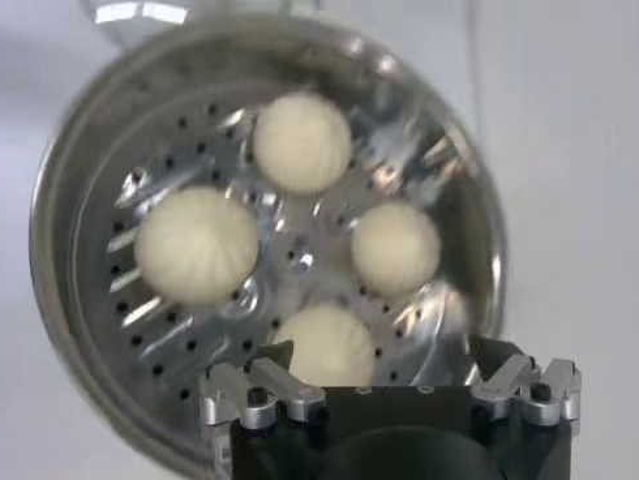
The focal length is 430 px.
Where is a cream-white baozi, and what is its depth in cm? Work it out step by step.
Pixel: (197, 240)
Endpoints: (159, 291), (234, 201)
Apparent size = √((234 - 159)² + (291 - 201)²) = 117 px
Real size ≈ 7.3 cm
Depth = focal length × real size / apparent size = 430 × 7.3 / 117 = 26.8 cm
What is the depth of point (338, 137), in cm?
32.4
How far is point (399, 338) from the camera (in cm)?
35.3
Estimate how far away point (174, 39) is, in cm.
25.8
